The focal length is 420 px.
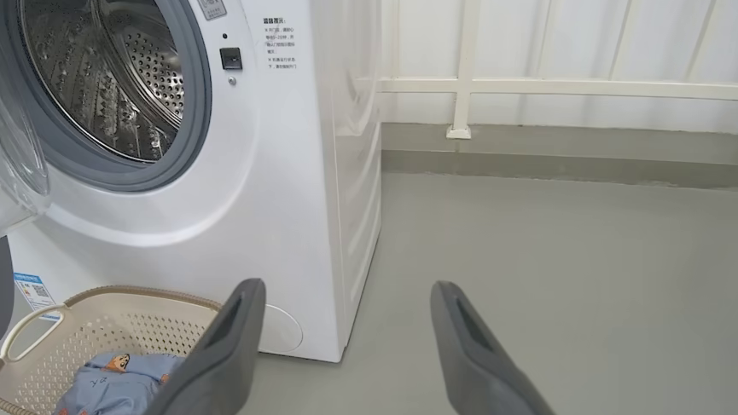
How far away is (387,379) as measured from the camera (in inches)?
24.48

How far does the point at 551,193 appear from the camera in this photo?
1.11 m

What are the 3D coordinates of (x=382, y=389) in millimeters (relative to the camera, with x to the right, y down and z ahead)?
(19, 261, 605)

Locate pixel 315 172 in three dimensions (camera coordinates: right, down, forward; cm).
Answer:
(-5.9, -3.8, 46.6)

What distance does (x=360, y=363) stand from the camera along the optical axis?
64.8cm

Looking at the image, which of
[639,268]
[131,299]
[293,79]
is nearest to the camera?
[293,79]

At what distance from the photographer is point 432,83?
1.21 meters

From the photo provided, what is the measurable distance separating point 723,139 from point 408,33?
2.964ft

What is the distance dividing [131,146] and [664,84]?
4.006 feet

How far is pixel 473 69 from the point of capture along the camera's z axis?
1.22 meters

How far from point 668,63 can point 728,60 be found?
141 millimetres

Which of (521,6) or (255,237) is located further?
(521,6)

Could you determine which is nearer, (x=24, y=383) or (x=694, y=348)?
(x=24, y=383)

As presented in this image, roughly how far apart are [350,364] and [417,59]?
2.876 ft

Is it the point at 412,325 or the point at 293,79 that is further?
the point at 412,325

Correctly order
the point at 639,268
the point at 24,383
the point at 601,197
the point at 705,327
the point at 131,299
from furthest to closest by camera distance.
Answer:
the point at 601,197
the point at 639,268
the point at 705,327
the point at 131,299
the point at 24,383

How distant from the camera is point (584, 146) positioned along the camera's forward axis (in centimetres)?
120.3

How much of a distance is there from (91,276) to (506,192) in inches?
37.16

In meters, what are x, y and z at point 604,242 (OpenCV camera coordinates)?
(0.486, 0.073, 0.919)

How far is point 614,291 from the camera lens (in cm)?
78.6

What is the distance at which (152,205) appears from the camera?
1.814 ft

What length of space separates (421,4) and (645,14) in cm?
53.5

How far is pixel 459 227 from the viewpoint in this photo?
98.4 centimetres
